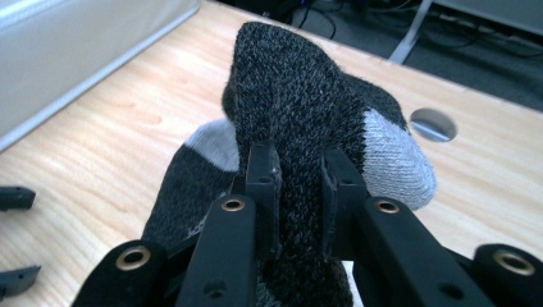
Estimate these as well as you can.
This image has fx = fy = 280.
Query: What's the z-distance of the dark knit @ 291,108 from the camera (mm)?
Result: 98 millimetres
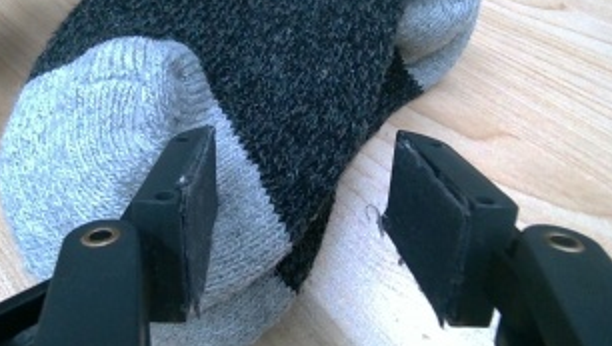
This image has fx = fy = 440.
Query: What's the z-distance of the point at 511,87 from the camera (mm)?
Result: 196 millimetres
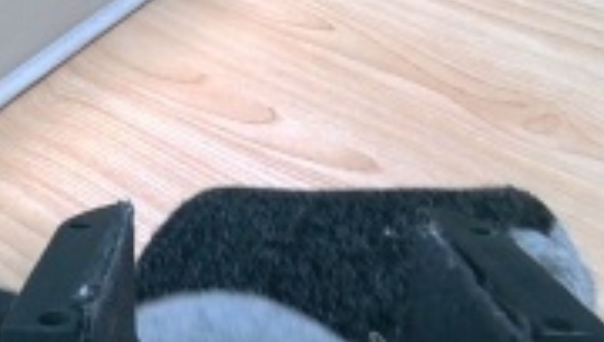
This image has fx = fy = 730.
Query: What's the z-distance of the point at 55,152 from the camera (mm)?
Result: 297 millimetres
